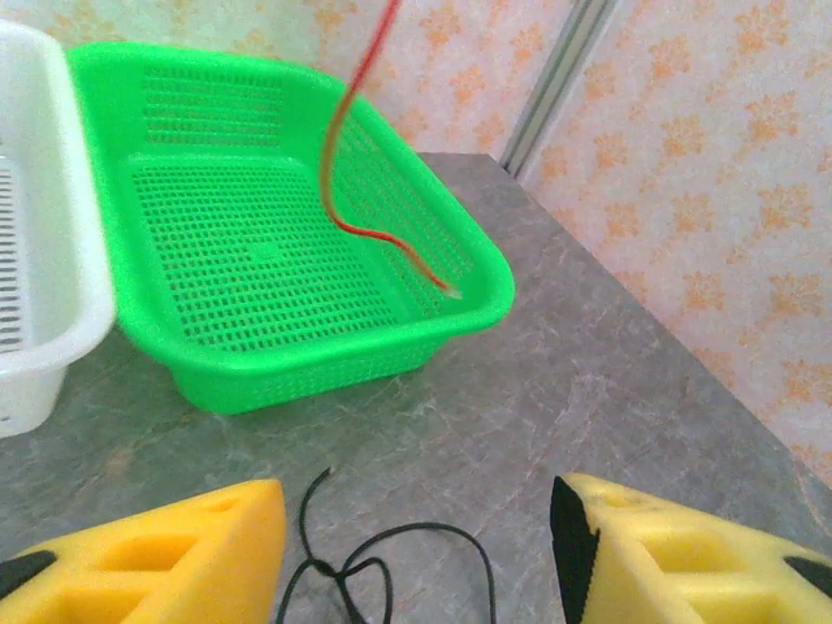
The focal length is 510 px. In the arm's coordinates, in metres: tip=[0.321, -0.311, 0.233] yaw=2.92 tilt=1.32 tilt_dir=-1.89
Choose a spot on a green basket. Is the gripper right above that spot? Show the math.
Green basket: at (267, 306)
Where the gripper would land: below the picture
Gap right in the picture ≈ -0.051 m
Gap up in the picture ≈ 0.260 m
Picture right, in the arm's axes = (cos(yaw), sin(yaw)) = (cos(2.92), sin(2.92)) = (-0.976, 0.220)
Picture up, in the arm's axes = (-sin(yaw), cos(yaw)) = (-0.220, -0.976)
Move = gap right · picture right + gap up · picture up = -0.051 · (-0.976, 0.220) + 0.260 · (-0.220, -0.976) = (-0.007, -0.265) m
Target = tip + move = (0.321, -0.311) + (-0.007, -0.265) = (0.314, -0.576) m
Distance to move = √((-0.007)² + (-0.265)²) = 0.265 m
Lined up (within 0.02 m)? 0.265 ≥ 0.02, so no
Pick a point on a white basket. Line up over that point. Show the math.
White basket: at (56, 291)
Where the gripper would land: below the picture
Gap right in the picture ≈ -0.165 m
Gap up in the picture ≈ 0.180 m
Picture right, in the arm's axes = (cos(yaw), sin(yaw)) = (cos(2.92), sin(2.92)) = (-0.976, 0.220)
Picture up, in the arm's axes = (-sin(yaw), cos(yaw)) = (-0.220, -0.976)
Move = gap right · picture right + gap up · picture up = -0.165 · (-0.976, 0.220) + 0.180 · (-0.220, -0.976) = (0.121, -0.212) m
Target = tip + move = (0.321, -0.311) + (0.121, -0.212) = (0.442, -0.523) m
Distance to move = √(0.121² + (-0.212)²) = 0.244 m
Lined up to begin with (within 0.02 m)? 0.244 ≥ 0.02, so no
